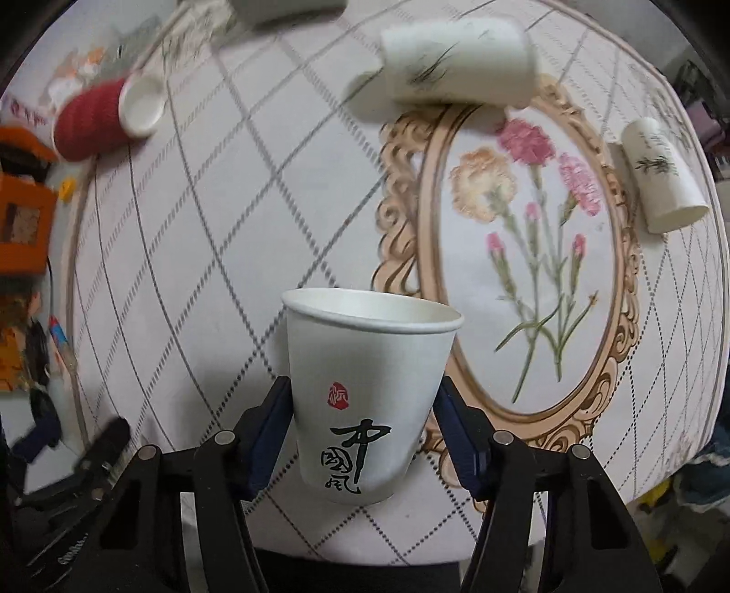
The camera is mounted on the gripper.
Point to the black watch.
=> Black watch not visible.
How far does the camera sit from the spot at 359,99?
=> 15.5 cm.
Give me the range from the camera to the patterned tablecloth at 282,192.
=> 15.8 cm.
